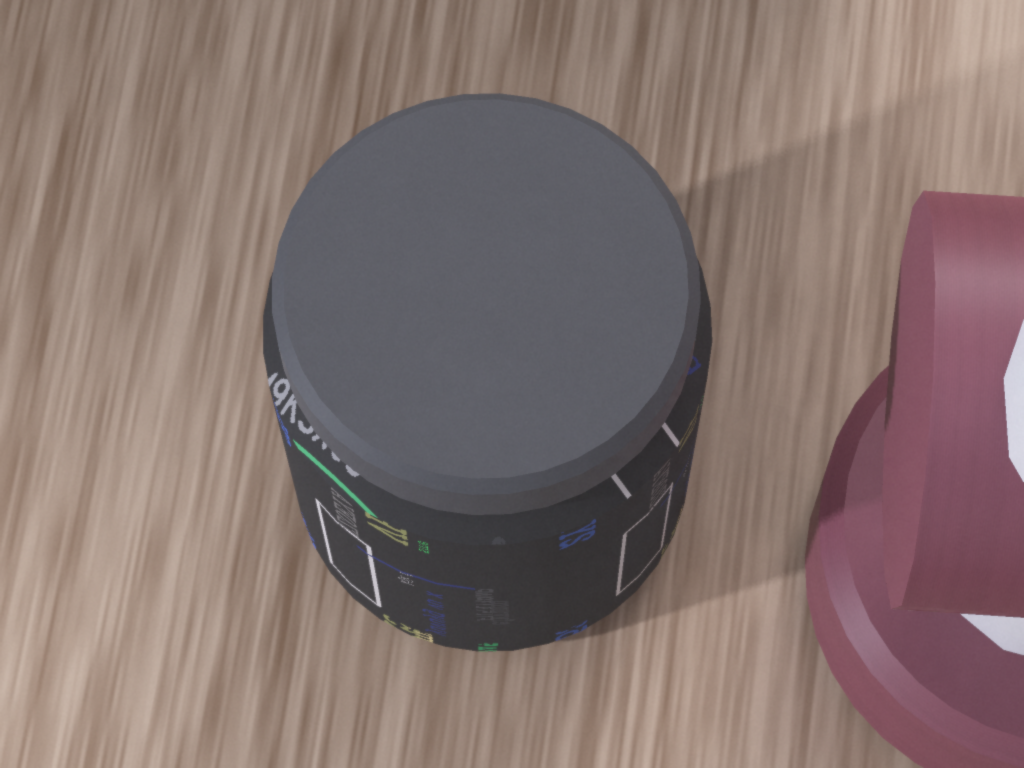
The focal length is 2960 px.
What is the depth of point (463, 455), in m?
0.45
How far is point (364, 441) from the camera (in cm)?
45.4
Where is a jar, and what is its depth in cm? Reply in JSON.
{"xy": [488, 368], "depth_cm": 45.8}
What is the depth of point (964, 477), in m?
0.43
